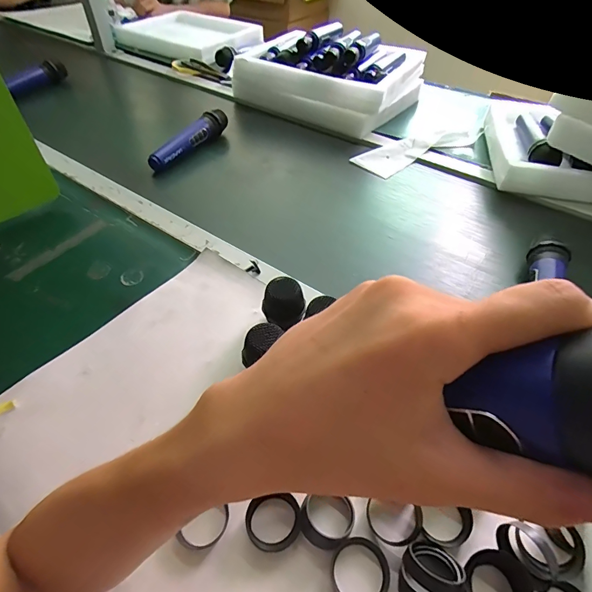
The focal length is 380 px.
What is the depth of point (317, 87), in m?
0.836
